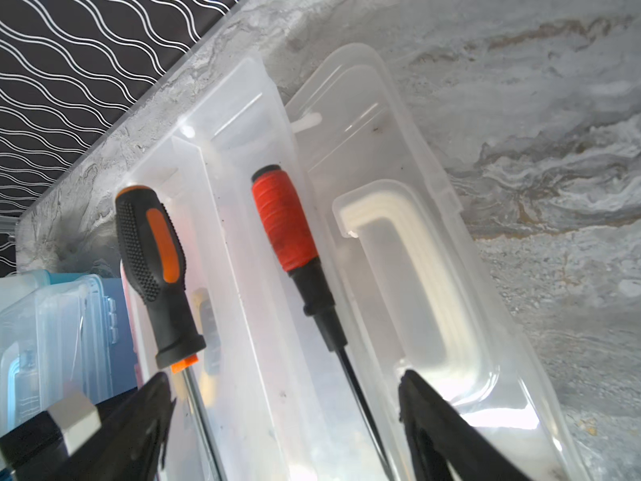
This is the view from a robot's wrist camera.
does the spot at (x=35, y=223) sit closer to the lens than the spot at (x=590, y=352) does
(a) No
(b) Yes
Answer: a
does the spot at (x=583, y=253) sit closer to the lens than the spot at (x=434, y=137) does
(a) No
(b) Yes
Answer: b
Tell me how far into the scene the spot at (x=601, y=326) sits, measured from the camera.
(a) 282 mm
(b) 83 mm
(c) 187 mm
(d) 125 mm
Answer: c
Depth estimate for the spot at (x=525, y=283), please.
(a) 94 mm
(b) 202 mm
(c) 138 mm
(d) 295 mm
Answer: b
Between the spot at (x=525, y=283) and the spot at (x=434, y=137), what's the distance?
(a) 168 mm
(b) 117 mm
Answer: b
How far off is the spot at (x=570, y=383) from whoever took this picture?
(a) 837 mm
(b) 400 mm
(c) 191 mm
Answer: c
